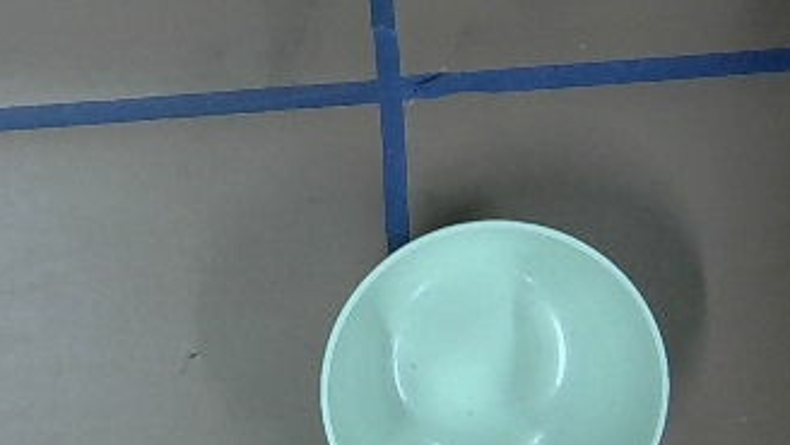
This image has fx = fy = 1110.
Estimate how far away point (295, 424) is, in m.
0.490
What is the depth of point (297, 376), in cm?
48.7
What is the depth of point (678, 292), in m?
0.483
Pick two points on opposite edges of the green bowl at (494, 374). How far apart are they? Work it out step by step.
Actual size ≈ 13.5 cm
Edge pixels: (321, 389), (668, 389)
Apparent size = 668 − 321 = 347 px
